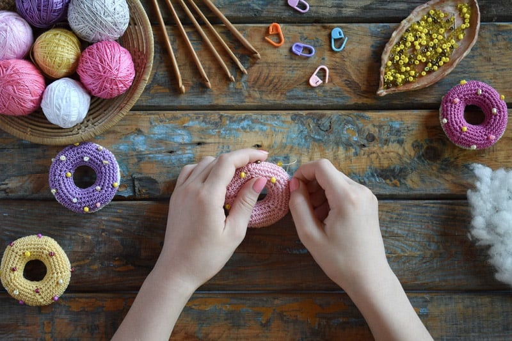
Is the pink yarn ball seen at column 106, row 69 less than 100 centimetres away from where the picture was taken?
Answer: yes
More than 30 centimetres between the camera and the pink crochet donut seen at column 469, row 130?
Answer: yes
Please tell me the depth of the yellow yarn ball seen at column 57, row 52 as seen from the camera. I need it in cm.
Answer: The depth is 66.8 centimetres.
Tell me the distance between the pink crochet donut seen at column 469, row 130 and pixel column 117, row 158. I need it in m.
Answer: It comes to 0.361 metres.
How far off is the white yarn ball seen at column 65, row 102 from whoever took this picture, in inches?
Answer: Roughly 26.1 inches.
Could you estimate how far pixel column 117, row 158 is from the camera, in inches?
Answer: I'd estimate 28.1 inches.
